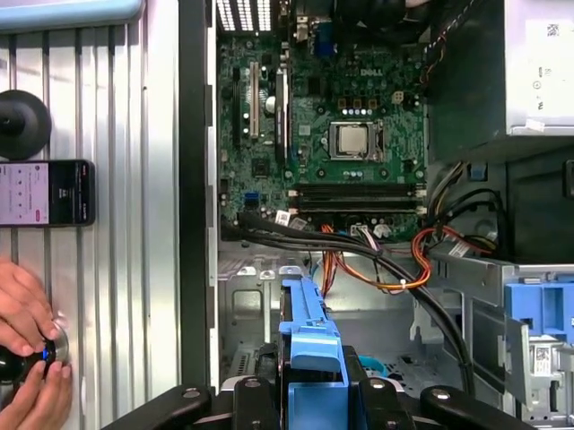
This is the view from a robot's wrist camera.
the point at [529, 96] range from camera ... 282 millimetres.
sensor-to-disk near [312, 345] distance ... 125 millimetres.
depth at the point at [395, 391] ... 106 millimetres.
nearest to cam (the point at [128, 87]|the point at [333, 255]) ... The point at [333, 255].
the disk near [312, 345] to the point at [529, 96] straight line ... 283 millimetres.
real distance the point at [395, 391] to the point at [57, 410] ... 449 millimetres.
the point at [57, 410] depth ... 400 millimetres.
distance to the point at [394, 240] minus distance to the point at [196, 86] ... 161 millimetres.
